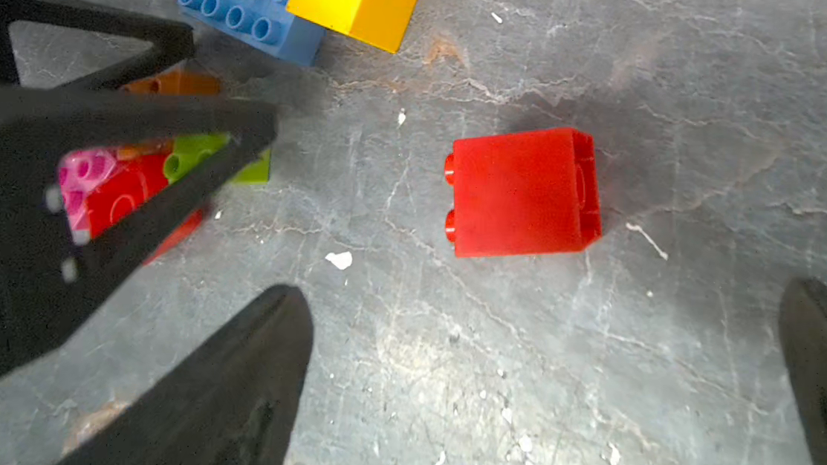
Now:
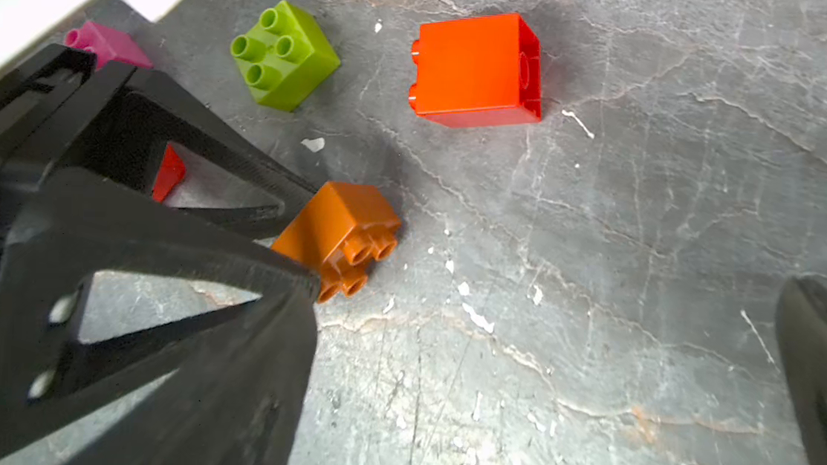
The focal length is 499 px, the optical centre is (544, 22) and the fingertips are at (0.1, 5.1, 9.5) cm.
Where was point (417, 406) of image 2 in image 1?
out of view
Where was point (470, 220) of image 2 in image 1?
[527, 358]
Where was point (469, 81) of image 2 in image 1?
[516, 214]
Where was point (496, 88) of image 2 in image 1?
[549, 226]
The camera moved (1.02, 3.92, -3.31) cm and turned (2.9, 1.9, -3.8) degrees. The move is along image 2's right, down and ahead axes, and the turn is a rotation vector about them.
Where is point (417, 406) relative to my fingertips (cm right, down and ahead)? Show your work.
In image 1: out of view, so can't triangulate
Depth by eye ≈ 17.5 cm
Right of the camera ≈ -4.5 cm
Down from the camera ≈ 12.6 cm
From the fingertips = (right, down, depth) − fingertips = (-4.5, 12.6, 17.5) − (0.1, 5.1, 9.5) = (-4.6, 7.5, 8.0) cm
If I closed now, would that point be between the fingertips? no
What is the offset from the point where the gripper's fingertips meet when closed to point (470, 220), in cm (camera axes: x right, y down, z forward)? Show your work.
In image 1: (527, 358)
Lens distortion: small
Corrected for the turn = (527, 358) rotated by (-2.9, -1.9, 3.8) degrees = (486, 394)
Shift in y = 394 − 220 = 174 px
Pixels from centre = 394 − 22 = 372 px
Depth = (focal length × move down − pixels from centre × move ahead) / shift = (499 × 3.92 − 372 × (-3.31)) / 174 = (1956.08 − (-1231.32)) / 174 = 3187.4 / 174 = 18.3 cm
Right of the camera ≈ -2.7 cm
Down from the camera ≈ 6.8 cm
From the fingertips = (right, down, depth) − fingertips = (-2.7, 6.8, 18.3) − (0.1, 5.1, 9.5) = (-2.8, 1.7, 8.8) cm
If I closed now, would that point be between the fingertips? no
